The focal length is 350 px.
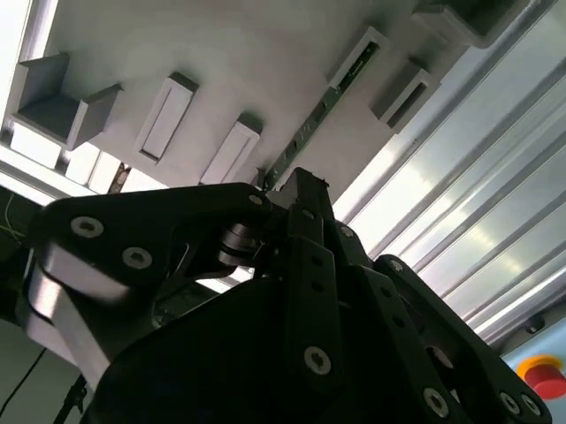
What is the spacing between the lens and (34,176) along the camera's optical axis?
0.260 meters

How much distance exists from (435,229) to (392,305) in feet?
0.671

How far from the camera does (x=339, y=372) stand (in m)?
0.065

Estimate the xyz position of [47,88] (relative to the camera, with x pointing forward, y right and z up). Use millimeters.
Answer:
(204, -138, 71)

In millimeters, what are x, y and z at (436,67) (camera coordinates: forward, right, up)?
(207, 92, 84)

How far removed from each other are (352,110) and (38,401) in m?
1.712

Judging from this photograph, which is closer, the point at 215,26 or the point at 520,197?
the point at 215,26

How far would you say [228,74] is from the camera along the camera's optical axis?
0.693ft

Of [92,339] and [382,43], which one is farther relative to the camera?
[382,43]

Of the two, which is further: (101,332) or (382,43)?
(382,43)

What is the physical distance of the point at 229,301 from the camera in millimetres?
79

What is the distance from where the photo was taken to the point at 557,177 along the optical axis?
248 millimetres

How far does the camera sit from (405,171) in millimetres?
249

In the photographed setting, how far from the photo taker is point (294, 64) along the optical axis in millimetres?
208

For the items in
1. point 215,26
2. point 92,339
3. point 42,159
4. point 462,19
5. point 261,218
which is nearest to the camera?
point 92,339

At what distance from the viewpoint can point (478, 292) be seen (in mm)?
306

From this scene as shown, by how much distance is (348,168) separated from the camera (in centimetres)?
24.2

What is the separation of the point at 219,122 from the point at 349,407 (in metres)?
0.193

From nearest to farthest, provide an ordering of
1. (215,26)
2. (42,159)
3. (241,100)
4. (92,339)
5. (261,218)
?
(92,339) < (261,218) < (215,26) < (241,100) < (42,159)

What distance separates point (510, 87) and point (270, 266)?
0.207 m

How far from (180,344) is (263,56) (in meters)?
0.182

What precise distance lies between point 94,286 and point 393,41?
0.658 ft

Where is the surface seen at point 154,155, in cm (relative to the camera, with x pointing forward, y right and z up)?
(23.1, -8.4, 3.6)
